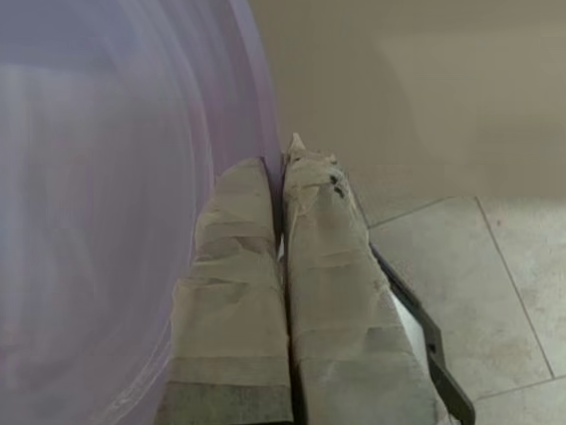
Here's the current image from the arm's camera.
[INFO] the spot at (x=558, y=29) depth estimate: 21.9 cm
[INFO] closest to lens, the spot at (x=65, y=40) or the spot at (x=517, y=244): the spot at (x=65, y=40)
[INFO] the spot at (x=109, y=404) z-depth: 17.1 cm
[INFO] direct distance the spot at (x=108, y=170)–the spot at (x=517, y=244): 99.2 cm
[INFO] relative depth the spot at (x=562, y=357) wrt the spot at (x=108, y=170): 89.1 cm
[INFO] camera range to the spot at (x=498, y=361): 109.5 cm
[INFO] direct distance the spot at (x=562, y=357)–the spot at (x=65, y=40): 106.1 cm
